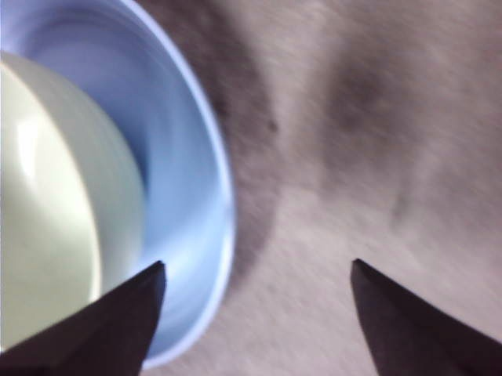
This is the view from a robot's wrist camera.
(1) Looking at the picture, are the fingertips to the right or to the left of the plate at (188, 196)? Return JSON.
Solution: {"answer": "right"}
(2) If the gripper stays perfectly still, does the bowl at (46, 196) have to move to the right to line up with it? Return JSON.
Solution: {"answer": true}
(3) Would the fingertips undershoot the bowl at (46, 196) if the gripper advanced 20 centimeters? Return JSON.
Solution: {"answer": false}
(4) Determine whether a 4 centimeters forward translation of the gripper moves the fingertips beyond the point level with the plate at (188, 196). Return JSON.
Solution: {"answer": false}
